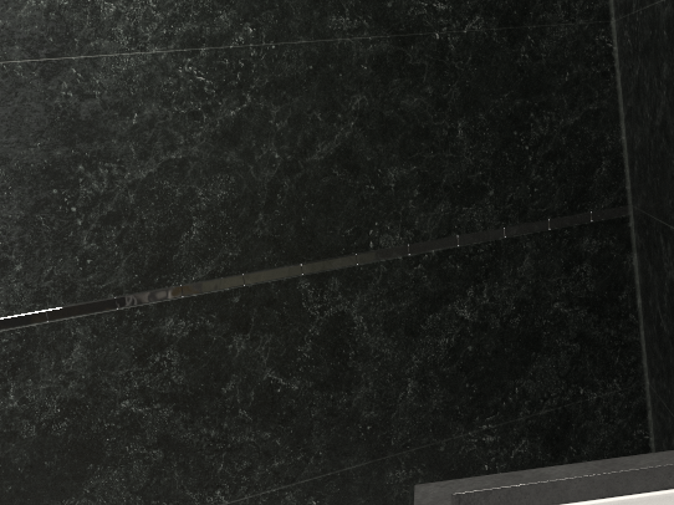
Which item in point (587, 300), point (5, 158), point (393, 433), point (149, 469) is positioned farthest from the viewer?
point (587, 300)

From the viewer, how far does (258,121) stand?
2.73m

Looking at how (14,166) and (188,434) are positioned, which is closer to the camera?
(14,166)

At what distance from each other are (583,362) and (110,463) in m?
1.33

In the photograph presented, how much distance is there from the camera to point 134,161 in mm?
2635

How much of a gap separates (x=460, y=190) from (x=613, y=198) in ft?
1.69

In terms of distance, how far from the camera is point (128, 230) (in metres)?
2.64

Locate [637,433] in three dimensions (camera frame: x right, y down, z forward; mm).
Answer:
(908, 556, 3231)

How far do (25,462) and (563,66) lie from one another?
1708mm

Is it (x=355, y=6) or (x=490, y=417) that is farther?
(x=490, y=417)

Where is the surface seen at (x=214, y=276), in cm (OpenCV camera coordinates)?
(-29, 6, 272)

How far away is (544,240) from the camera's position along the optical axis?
10.0ft

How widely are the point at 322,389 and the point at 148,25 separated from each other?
98 cm

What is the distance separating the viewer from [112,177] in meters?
2.62

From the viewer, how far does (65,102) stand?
2.57 m

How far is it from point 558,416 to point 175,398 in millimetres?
1100

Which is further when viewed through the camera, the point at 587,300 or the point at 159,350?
the point at 587,300

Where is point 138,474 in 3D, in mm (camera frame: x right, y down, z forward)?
(-452, 518, 2693)

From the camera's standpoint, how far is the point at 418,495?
1.13m

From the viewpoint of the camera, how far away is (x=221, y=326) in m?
2.74

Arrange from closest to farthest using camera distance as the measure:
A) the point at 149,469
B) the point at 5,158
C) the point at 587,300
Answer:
1. the point at 5,158
2. the point at 149,469
3. the point at 587,300

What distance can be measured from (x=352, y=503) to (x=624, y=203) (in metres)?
1.16

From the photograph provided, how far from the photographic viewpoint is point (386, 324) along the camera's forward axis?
2.89m
